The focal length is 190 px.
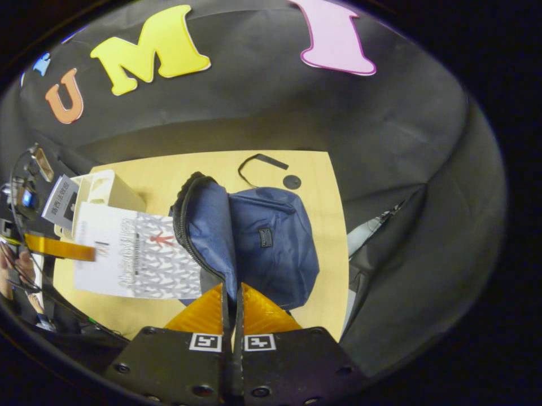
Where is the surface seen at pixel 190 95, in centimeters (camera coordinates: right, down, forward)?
(-19.4, -32.9, 36.7)

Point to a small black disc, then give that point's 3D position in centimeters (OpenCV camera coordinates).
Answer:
(292, 181), at (6.5, -7.1, 54.0)

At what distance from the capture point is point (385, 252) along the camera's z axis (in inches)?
30.45

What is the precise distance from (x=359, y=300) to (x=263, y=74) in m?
1.273

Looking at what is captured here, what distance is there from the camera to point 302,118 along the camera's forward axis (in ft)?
1.456

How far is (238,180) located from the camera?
1.791 feet

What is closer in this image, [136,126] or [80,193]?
[80,193]

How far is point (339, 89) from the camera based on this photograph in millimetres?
329

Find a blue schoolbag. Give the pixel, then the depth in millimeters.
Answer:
(263, 242), 407 millimeters

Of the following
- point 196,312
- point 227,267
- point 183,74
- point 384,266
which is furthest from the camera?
point 384,266

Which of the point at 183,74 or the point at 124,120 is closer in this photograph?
the point at 183,74

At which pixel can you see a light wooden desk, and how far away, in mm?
(156, 175), 564 mm

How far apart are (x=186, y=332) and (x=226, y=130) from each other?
55.2 centimetres

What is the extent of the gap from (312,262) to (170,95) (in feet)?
1.994

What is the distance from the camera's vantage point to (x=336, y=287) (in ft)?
1.265

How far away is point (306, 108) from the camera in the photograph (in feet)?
1.331

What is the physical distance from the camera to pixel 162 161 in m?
0.599

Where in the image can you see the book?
[139, 259]

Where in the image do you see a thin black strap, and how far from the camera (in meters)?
[275,163], 0.579 meters

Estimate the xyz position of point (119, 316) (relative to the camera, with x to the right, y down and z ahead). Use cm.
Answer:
(-43.8, 40.6, 29.6)

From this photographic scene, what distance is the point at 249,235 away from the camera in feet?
1.350

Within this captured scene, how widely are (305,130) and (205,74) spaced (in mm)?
328
